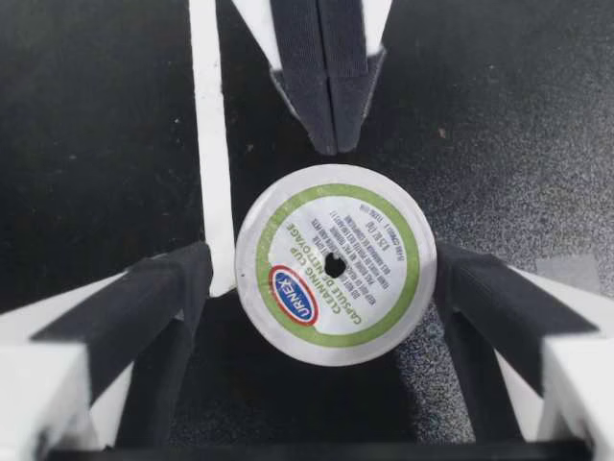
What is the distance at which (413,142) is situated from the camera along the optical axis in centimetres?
19.6

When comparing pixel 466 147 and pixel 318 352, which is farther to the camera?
pixel 466 147

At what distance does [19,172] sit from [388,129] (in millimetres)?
119

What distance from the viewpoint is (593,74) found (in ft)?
0.65

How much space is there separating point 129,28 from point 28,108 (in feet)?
0.14

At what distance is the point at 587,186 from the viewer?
19.3cm

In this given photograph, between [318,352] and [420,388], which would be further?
[420,388]

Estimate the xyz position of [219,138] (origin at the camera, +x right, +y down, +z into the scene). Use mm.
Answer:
(-34, -28, 196)

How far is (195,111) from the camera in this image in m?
0.20

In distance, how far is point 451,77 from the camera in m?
0.20

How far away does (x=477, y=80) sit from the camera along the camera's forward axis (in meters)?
0.20

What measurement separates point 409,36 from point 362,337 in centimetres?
12.0

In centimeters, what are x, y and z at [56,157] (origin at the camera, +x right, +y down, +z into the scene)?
(-8.7, -2.2, 19.6)

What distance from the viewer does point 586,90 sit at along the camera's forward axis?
19.8 centimetres

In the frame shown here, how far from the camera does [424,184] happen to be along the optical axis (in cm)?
19.3

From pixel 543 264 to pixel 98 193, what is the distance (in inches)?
5.55

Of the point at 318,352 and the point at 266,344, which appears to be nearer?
the point at 318,352
